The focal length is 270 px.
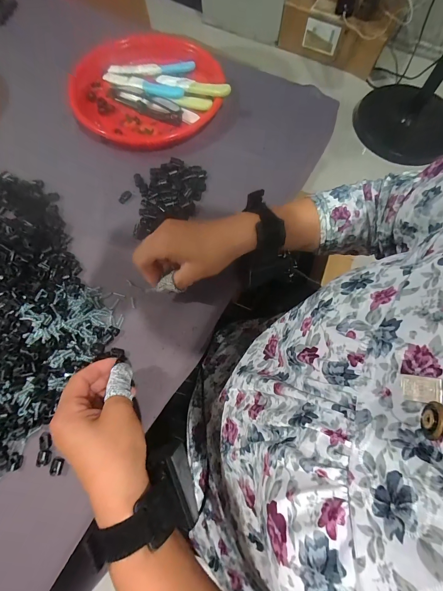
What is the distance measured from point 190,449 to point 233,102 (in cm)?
55.5

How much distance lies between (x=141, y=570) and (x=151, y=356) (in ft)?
0.61

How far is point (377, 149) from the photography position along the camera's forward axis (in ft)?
3.79

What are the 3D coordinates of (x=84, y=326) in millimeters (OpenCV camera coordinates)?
(-169, 39, 330)

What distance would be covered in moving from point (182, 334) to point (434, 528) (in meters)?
0.27

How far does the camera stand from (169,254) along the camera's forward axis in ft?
0.95

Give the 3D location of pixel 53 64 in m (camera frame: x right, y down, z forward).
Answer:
(-0.397, -0.546, 0.634)

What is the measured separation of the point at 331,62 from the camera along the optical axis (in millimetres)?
1346

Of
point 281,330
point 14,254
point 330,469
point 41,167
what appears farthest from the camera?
point 41,167

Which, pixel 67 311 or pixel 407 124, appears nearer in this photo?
pixel 67 311

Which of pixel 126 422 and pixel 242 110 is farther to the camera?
pixel 242 110

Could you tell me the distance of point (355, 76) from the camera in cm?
139.0

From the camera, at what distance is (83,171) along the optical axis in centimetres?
43.2

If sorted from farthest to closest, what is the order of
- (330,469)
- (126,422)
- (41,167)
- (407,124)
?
(407,124) → (41,167) → (126,422) → (330,469)

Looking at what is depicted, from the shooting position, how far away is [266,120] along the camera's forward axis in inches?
19.88

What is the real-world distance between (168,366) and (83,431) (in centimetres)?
12.0

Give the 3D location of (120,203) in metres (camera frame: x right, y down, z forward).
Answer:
(-0.154, -0.140, 0.408)

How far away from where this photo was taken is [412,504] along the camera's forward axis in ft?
0.43

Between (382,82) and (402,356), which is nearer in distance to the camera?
(402,356)

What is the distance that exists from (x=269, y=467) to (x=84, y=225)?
383 mm

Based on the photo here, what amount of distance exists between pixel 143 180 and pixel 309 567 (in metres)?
0.46

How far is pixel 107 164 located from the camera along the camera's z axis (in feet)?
1.42

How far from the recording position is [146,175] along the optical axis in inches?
16.66
